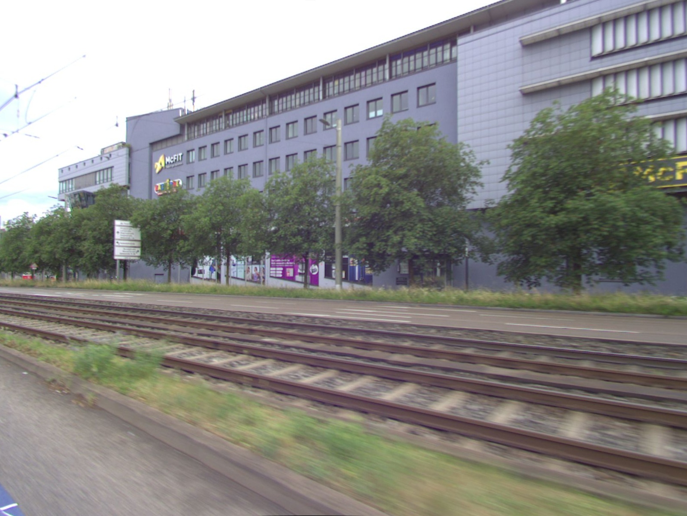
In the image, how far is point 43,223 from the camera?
53439mm

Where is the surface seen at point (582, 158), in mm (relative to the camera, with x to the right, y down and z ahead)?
(10270, -4188, 19307)

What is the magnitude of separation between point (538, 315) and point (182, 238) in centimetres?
3344

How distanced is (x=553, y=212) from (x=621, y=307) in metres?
4.70

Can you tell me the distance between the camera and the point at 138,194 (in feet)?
211

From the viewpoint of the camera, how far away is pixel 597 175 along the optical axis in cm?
1902

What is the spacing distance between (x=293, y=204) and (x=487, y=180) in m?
15.4

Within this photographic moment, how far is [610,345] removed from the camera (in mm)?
8062

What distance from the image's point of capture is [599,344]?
8195 millimetres

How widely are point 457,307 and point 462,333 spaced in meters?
10.8

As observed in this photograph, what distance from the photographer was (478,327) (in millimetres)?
11503

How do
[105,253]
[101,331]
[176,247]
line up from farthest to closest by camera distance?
[105,253] → [176,247] → [101,331]

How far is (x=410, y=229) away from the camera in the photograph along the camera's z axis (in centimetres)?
2315

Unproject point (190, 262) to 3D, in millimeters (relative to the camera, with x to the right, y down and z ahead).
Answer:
(-14457, 366, 39570)

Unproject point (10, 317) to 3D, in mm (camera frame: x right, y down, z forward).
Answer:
(-11908, 2068, 14533)

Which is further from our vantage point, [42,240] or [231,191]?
[42,240]

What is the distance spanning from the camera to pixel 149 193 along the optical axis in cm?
6290

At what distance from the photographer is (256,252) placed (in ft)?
95.5

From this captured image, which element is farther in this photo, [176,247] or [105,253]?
[105,253]

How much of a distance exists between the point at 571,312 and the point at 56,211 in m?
62.2

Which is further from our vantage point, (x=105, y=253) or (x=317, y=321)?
(x=105, y=253)

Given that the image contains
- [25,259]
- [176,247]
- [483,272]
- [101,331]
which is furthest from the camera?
[25,259]

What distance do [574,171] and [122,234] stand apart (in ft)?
124
